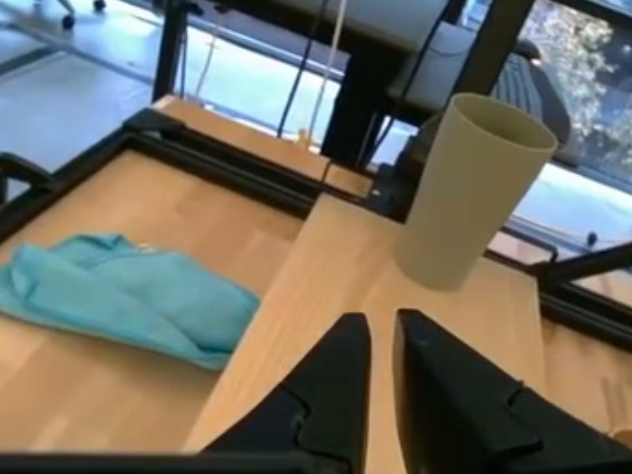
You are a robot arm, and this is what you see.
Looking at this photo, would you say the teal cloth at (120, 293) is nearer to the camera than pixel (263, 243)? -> Yep.
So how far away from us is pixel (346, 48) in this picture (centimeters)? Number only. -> 100.8
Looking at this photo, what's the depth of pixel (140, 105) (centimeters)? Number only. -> 278.3
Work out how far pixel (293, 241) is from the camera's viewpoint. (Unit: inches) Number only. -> 27.3
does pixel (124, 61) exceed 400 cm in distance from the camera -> Nope.
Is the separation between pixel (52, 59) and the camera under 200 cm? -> Nope.
